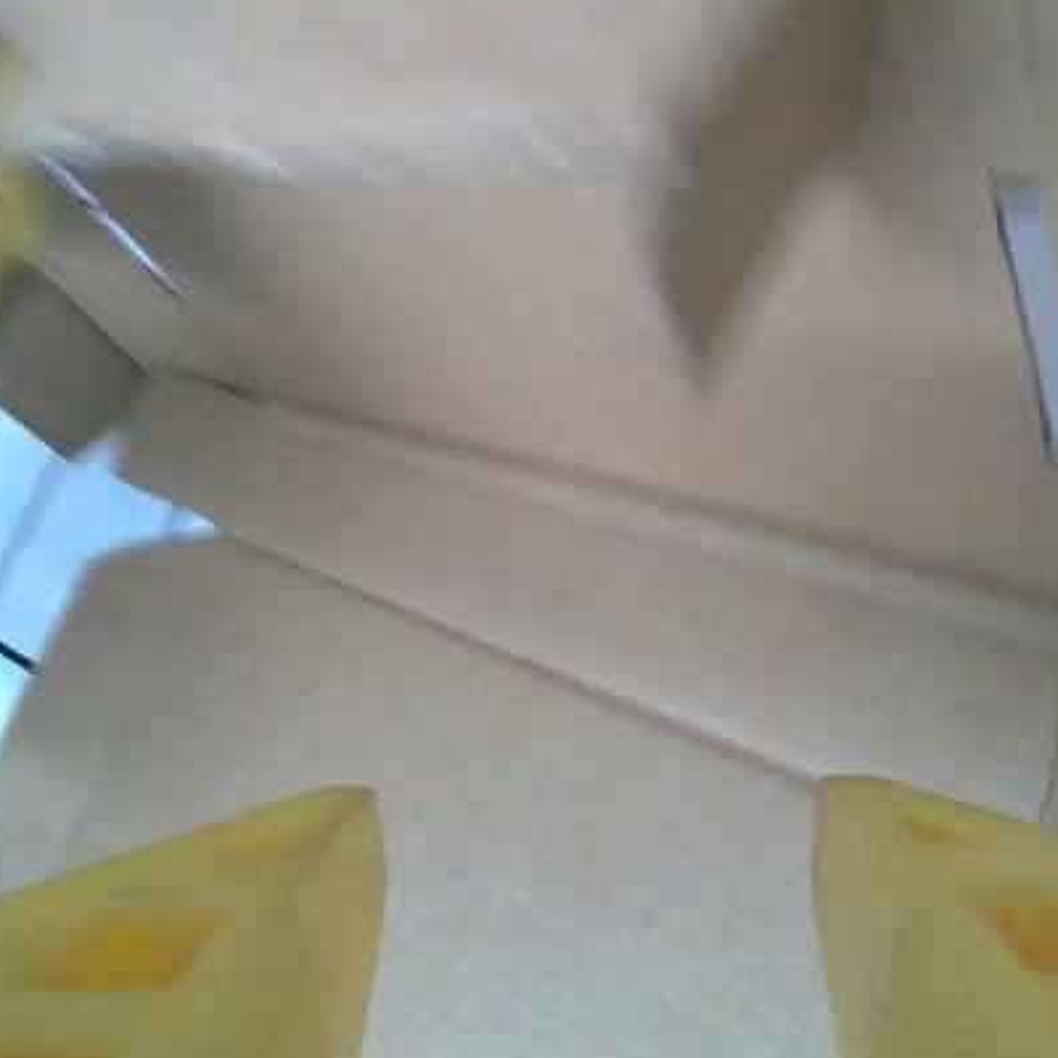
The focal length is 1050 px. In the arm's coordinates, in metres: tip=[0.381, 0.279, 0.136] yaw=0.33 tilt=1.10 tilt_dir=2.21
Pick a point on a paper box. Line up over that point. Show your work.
Paper box: at (601, 683)
Where the gripper would land: (967, 954)
Gap right in the picture ≈ -0.072 m
Gap up in the picture ≈ 0.064 m
Picture right, in the arm's axes = (cos(yaw), sin(yaw)) = (cos(0.33), sin(0.33)) = (0.946, 0.324)
Picture up, in the arm's axes = (-sin(yaw), cos(yaw)) = (-0.324, 0.946)
Move = gap right · picture right + gap up · picture up = -0.072 · (0.946, 0.324) + 0.064 · (-0.324, 0.946) = (-0.089, 0.037) m
New position = tip + move = (0.381, 0.279) + (-0.089, 0.037) = (0.292, 0.316) m
Length of the move = √((-0.089)² + 0.037²) = 0.096 m
Lined up to begin with (within 0.02 m)? 0.096 ≥ 0.02, so no
